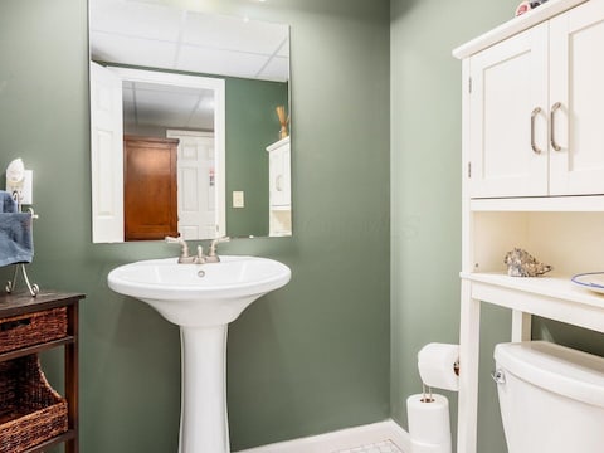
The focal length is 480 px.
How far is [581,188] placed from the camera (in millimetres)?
1128

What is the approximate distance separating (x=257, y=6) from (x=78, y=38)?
2.54 feet

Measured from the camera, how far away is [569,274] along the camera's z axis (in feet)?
4.73

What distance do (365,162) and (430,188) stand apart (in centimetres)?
42

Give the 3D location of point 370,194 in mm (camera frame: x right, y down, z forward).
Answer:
(351, -163, 2435)

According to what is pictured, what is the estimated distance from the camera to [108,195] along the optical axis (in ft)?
6.63

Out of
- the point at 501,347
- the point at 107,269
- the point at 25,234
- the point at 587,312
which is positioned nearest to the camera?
the point at 587,312

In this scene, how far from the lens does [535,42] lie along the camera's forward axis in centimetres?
125

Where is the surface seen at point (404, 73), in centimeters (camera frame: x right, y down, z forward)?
(51, -75, 234)

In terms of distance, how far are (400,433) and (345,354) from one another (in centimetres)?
47

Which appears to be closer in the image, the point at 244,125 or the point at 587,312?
the point at 587,312

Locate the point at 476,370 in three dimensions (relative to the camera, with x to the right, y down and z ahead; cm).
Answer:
(56, 46, 150)

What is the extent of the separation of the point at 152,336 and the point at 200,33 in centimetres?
132

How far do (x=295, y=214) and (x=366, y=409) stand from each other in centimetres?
107

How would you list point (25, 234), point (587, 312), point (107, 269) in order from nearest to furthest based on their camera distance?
point (587, 312) < point (25, 234) < point (107, 269)

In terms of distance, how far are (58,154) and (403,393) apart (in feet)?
6.14

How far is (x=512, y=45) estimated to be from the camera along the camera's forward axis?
1.32m

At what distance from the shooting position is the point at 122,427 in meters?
2.06

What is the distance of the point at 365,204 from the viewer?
2.43 m

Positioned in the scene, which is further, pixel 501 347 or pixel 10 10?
pixel 10 10

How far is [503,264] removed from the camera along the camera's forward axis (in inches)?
61.6

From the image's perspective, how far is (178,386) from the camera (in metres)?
2.13

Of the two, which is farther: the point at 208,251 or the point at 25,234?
the point at 208,251
